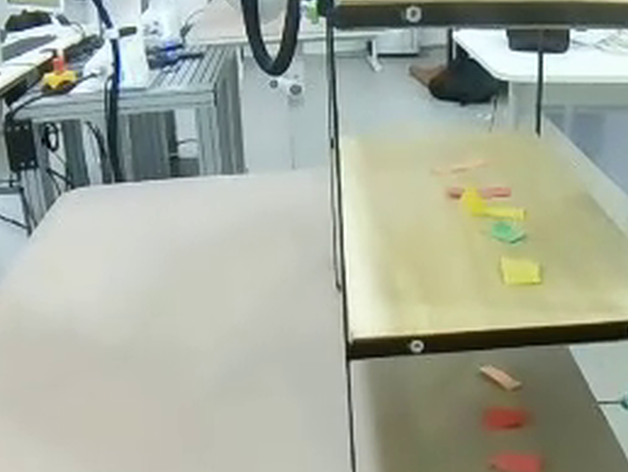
which is nearer, the spot at <395, 405> or the spot at <546, 256>
Tell me briefly.
Answer: I'd say the spot at <546, 256>.
I need to know: is the spot at <227, 436> over 100 centimeters from the camera?
Answer: no
Looking at this photo, what's the depth of the spot at <242, 441> in centimeters? Tell me briefly.
Answer: The camera is 67.5 centimeters from the spot at <242, 441>.
Tell me the distance from the viewpoint to the spot at <69, 346>. (Unit: centimeters) Tell me briefly.
Answer: Depth: 87.2 centimeters.
Between the spot at <473, 254> and the spot at <395, 405>, what's the distance in centimeters? Tell me briefly.
Answer: Approximately 17.4 centimeters.
The spot at <473, 254> further away than the spot at <256, 341>?
Answer: no
Please estimate how far the spot at <546, 256> lies from the spot at <242, 441>. (Unit: centimeters) Tell me briefly.
Answer: Roughly 27.9 centimeters in a straight line.
